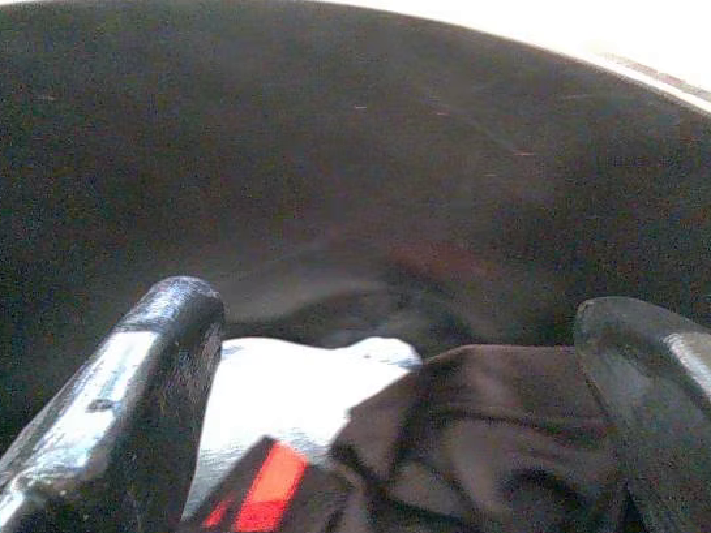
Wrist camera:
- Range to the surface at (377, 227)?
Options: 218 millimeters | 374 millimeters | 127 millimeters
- 218 millimeters
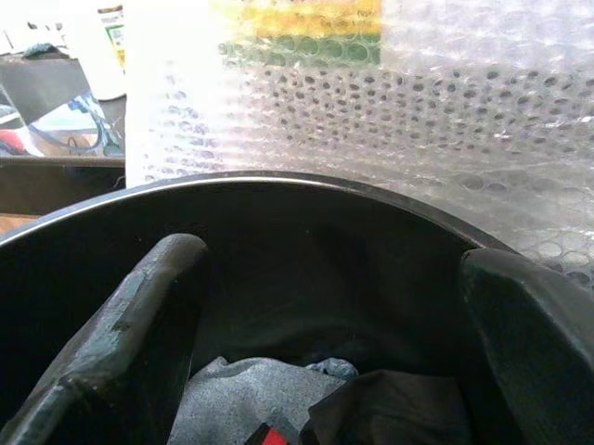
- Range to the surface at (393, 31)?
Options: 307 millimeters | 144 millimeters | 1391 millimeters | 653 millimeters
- 144 millimeters
